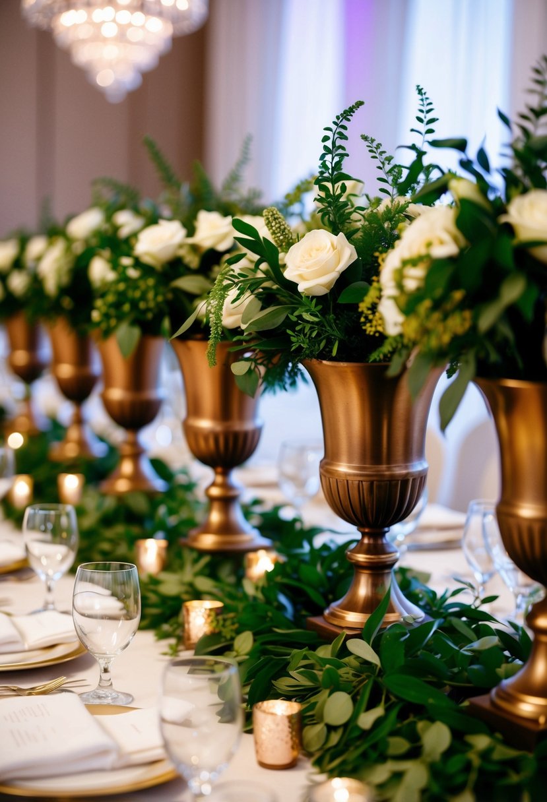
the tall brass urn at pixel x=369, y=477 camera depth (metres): 1.50
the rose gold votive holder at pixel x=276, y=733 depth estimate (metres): 1.33
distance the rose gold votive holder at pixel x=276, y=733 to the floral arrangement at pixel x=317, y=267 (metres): 0.48
